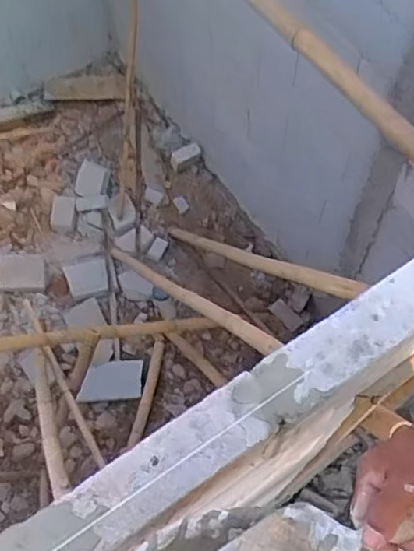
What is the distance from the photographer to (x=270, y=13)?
6.421ft

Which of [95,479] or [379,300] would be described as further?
[379,300]

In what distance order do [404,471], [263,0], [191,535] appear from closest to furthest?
1. [404,471]
2. [191,535]
3. [263,0]

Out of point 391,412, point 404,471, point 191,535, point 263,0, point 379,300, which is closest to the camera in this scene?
point 404,471

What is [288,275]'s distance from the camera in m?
2.271

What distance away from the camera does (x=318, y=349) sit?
69.1 cm

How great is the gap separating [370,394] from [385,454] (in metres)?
0.492

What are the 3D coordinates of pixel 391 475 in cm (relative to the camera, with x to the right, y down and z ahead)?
(13.6, 14.8, 42.3)

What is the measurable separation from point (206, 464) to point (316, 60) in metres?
1.506

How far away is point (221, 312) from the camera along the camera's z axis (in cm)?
214.0

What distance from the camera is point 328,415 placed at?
34.40 inches

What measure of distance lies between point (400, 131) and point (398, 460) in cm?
144.1

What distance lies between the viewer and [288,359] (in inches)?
27.05

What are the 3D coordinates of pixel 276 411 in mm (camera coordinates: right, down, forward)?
(77, 152, 652)

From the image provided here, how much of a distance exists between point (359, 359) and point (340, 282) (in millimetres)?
1223

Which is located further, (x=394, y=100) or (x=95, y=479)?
(x=394, y=100)

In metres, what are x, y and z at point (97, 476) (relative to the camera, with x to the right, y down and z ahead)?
(-0.116, 0.216, 0.635)

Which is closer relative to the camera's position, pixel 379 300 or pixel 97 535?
pixel 97 535

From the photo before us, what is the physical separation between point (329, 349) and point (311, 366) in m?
0.031

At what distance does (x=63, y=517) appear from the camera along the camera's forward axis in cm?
60.8

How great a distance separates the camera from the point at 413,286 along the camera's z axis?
0.730 meters

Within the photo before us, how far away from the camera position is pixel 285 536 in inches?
18.63

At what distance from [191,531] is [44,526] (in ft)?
0.567
